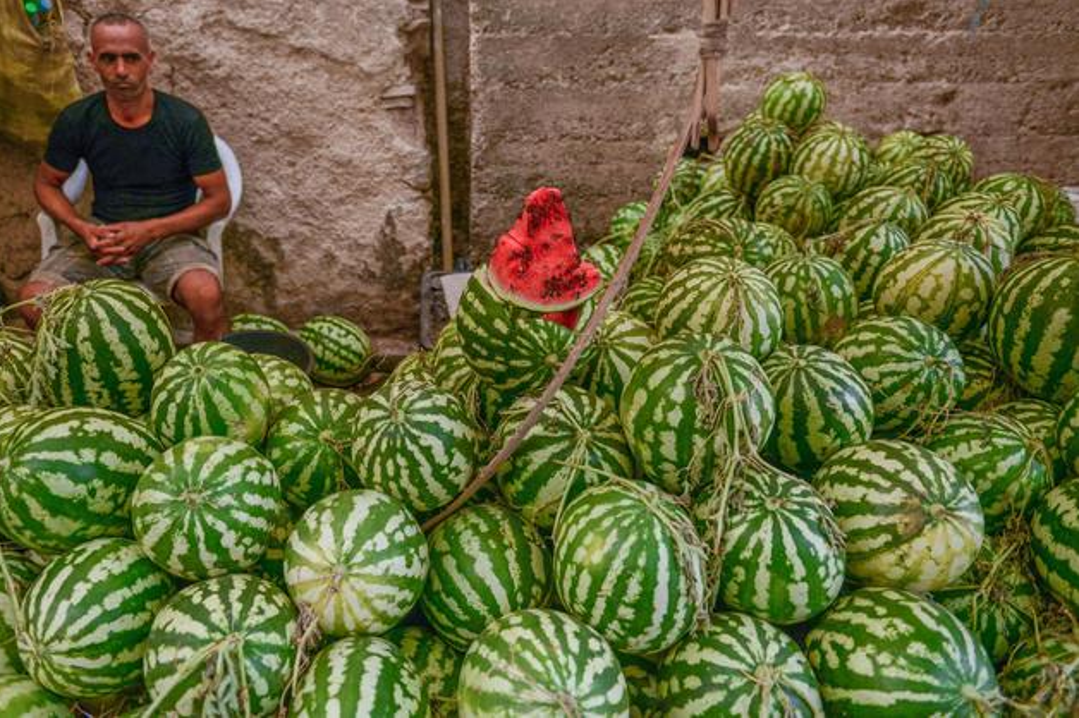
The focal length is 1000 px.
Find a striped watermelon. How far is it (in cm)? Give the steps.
Location: (902, 514)
Edges: (832, 456), (966, 567)
Apparent size = √((966 − 832)² + (567 − 456)²) = 174 px
Real size ≈ 24.2 cm
Depth = focal length × real size ÷ apparent size = 1000 × 24.2 ÷ 174 = 139.1 cm
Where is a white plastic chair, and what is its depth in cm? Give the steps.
Location: (212, 231)
Edges: (40, 224), (231, 220)
Apparent size = √((231 − 40)² + (224 − 220)²) = 191 px
Real size ≈ 58.8 cm
Depth = focal length × real size ÷ apparent size = 1000 × 58.8 ÷ 191 = 307.9 cm
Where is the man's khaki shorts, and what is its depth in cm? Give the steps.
Location: (140, 267)
Edges: (35, 268), (213, 260)
Apparent size = √((213 − 35)² + (268 − 260)²) = 178 px
Real size ≈ 52.5 cm
Depth = focal length × real size ÷ apparent size = 1000 × 52.5 ÷ 178 = 294.9 cm
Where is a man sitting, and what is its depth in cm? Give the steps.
Location: (133, 186)
Edges: (109, 14), (195, 340)
Apparent size = √((195 − 109)² + (340 − 14)²) = 337 px
Real size ≈ 99.8 cm
Depth = focal length × real size ÷ apparent size = 1000 × 99.8 ÷ 337 = 296.1 cm
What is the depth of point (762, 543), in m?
1.348
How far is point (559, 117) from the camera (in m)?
3.236
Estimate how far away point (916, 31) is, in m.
3.107
